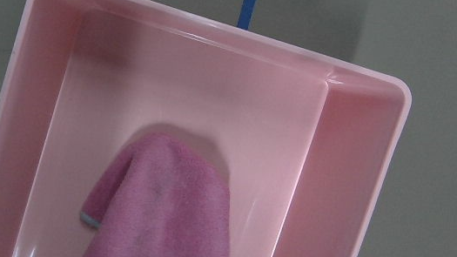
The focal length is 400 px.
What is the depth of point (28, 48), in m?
0.26
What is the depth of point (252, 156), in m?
0.36
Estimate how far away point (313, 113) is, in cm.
35.4
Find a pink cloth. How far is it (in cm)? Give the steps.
Location: (160, 216)
Opposite edges: (82, 209), (229, 209)
Apparent span = 229 - 82 = 147 px
Actual span ≈ 12.8 cm
Depth = focal length · actual span / apparent span = 400 · 12.8 / 147 = 34.8 cm
